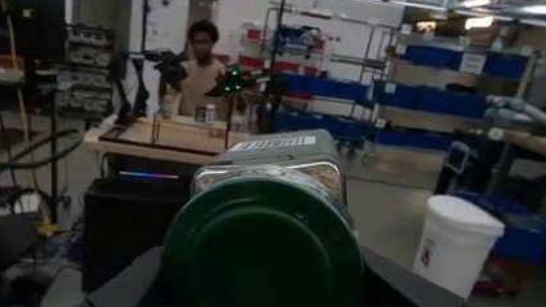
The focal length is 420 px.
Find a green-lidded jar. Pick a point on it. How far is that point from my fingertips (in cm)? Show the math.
Where the fingertips would meet: at (258, 263), depth ≈ 10.9 cm
Green-lidded jar: at (261, 255), depth ≈ 8.8 cm
Forward = object depth - fingertip depth = 8.8 - 10.9 = -2.1 cm
Right of the fingertips ≈ -0.1 cm
Down from the fingertips ≈ -0.5 cm
Total distance = sqrt(forward^2 + right^2 + down^2) = sqrt((-2.1)^2 + (-0.1)^2 + (-0.5)^2) = 2.2 cm
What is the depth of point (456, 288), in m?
2.447
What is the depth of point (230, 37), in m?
4.989
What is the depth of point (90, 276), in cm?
214.2
